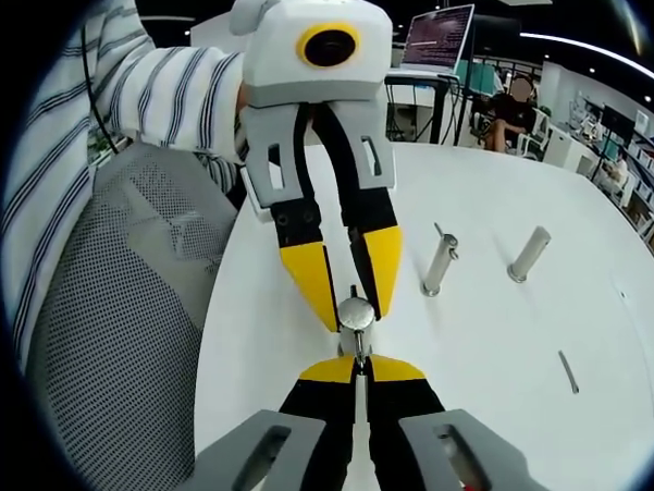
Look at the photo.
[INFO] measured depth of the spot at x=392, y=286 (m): 0.116
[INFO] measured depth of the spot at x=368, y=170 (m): 0.119
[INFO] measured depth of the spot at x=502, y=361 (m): 0.132
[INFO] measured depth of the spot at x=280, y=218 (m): 0.109
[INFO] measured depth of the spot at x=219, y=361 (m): 0.159
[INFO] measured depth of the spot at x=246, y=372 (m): 0.153
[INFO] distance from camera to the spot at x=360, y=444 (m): 0.109
